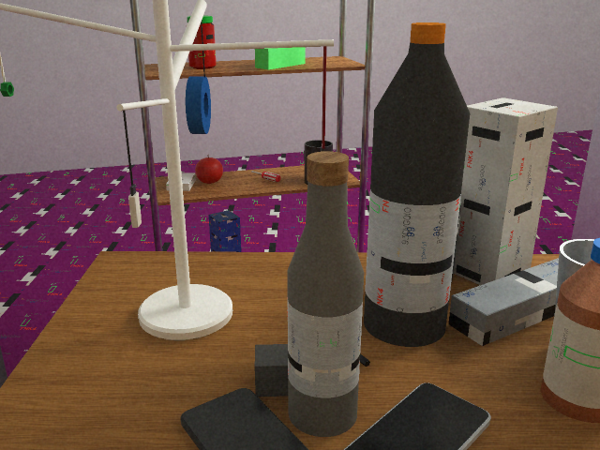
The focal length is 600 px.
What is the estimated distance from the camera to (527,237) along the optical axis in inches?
28.94

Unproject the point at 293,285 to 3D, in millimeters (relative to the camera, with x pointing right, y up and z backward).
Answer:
(-5, -46, -455)

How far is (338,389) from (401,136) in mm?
226

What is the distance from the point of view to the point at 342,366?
1.547ft

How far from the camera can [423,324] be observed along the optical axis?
607 mm

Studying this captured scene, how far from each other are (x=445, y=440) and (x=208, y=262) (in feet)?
1.347

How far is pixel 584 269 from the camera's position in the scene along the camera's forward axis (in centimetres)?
49.8

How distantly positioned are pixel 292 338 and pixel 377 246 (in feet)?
0.525

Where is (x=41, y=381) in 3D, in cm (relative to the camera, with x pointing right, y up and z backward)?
(-24.5, -14.8, -56.0)

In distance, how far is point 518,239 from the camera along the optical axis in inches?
28.46

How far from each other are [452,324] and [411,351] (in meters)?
0.068

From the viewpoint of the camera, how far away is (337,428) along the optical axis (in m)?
0.495

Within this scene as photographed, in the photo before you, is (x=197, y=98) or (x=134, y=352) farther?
(x=197, y=98)

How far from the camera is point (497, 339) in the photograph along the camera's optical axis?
24.68 inches

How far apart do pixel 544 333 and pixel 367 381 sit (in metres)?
0.211

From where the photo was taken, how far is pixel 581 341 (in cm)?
49.3

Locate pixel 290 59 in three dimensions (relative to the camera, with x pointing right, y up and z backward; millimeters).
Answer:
(-25, 417, -1509)

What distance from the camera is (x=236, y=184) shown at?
5.346ft

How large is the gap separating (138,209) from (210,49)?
17.5cm

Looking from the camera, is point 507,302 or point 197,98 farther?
point 197,98
